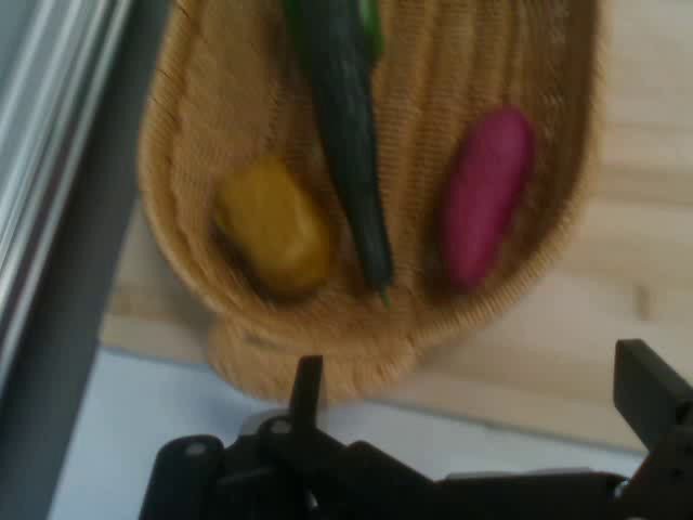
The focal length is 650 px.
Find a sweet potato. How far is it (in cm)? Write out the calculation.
Position in the image: (486, 195)
Edges: (449, 277), (516, 111)
Size in pixels = sqrt((516 - 449)^2 + (277 - 111)^2) = 179 px
True size: about 10.5 cm
Depth = focal length * true size / size in pixels = 650 * 10.5 / 179 = 38.1 cm
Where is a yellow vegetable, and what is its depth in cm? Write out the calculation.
Position in the image: (273, 226)
Edges: (234, 173), (321, 285)
Size in pixels = sqrt((321 - 234)^2 + (285 - 173)^2) = 142 px
True size: about 8.4 cm
Depth = focal length * true size / size in pixels = 650 * 8.4 / 142 = 38.5 cm
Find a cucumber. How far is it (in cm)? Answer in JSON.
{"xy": [347, 130], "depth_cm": 36.1}
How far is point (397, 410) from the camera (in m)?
0.384
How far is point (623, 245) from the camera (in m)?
0.388
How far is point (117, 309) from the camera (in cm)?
43.9
